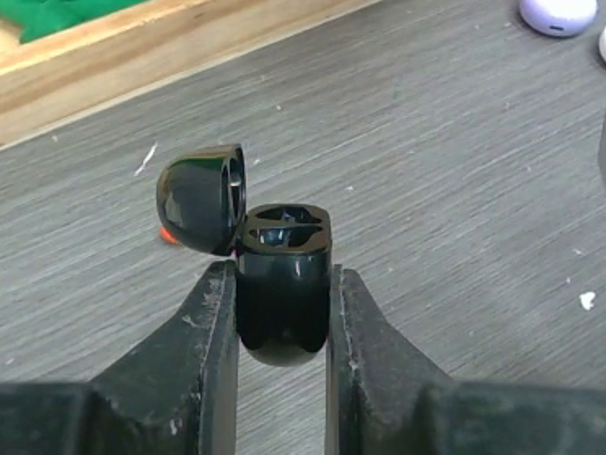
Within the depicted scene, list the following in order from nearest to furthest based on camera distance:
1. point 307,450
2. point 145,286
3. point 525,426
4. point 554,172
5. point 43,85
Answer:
point 525,426, point 307,450, point 145,286, point 43,85, point 554,172

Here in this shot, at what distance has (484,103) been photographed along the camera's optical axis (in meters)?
0.39

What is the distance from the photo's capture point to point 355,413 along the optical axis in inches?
3.45

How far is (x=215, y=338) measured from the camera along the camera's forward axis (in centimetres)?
10.3

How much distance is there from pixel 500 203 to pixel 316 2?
170mm

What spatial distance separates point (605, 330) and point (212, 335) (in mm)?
262

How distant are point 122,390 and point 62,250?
0.26 metres

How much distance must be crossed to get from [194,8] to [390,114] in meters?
0.13

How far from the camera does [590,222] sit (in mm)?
342

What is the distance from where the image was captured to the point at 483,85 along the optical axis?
395mm

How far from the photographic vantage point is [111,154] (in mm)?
353

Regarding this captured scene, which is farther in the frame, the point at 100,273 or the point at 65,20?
the point at 65,20

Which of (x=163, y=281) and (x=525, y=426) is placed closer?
(x=525, y=426)

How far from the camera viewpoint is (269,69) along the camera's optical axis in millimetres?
394

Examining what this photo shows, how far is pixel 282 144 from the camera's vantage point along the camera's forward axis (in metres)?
0.36

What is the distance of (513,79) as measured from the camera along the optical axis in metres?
0.40

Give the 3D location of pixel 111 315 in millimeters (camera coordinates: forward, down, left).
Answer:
(301, 41, 91)

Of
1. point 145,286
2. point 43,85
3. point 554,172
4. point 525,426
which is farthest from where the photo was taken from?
point 554,172

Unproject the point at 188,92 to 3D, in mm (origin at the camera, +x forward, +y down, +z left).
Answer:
(381, -81, 69)

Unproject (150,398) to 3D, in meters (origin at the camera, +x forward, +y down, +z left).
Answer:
(0.074, 0.020, 0.018)

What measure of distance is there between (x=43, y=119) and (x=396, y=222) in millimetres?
203

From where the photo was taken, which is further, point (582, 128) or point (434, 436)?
point (582, 128)

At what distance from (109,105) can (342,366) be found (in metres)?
0.31
